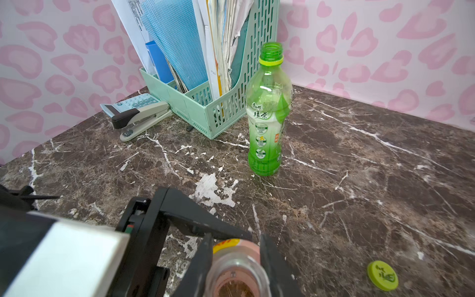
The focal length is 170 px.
From the current fingertip position, the yellow-green cap is reached by moving 19 centimeters to the right, 15 centimeters down and 7 centimeters forward.
The image puts the green bottle at a depth of 23 centimeters.
Relative to the end effector, the green bottle falls on the right.
